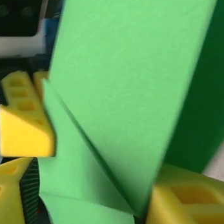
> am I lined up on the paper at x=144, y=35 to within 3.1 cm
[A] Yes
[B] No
[B] No
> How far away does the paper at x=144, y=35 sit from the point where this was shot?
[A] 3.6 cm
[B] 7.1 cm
[B] 7.1 cm
